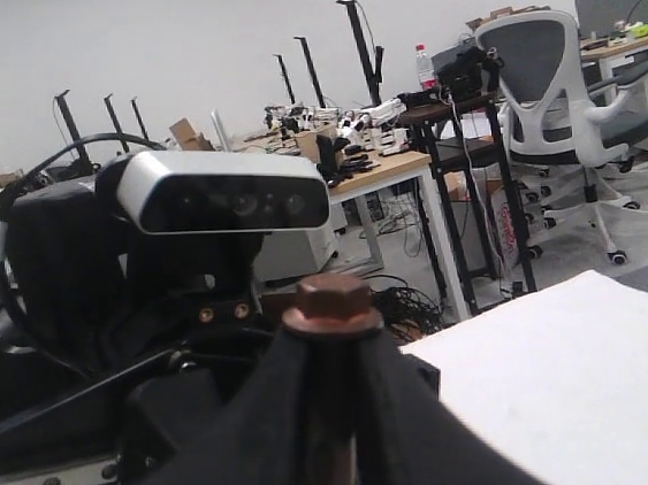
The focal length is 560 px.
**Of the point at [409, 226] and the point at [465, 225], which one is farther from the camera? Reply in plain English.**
For the point at [465, 225] versus the point at [409, 226], the deeper object is the point at [409, 226].

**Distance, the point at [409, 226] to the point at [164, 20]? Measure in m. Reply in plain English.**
The actual distance between the point at [409, 226] and the point at [164, 20] is close to 2.5 metres.

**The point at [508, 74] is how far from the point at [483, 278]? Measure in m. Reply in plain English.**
distance from the point at [483, 278] to the point at [508, 74] is roughly 0.9 metres

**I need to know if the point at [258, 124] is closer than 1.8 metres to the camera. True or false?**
False

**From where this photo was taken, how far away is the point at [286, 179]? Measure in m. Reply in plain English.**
Relative to the camera, the point at [286, 179] sits at a depth of 0.2 metres.

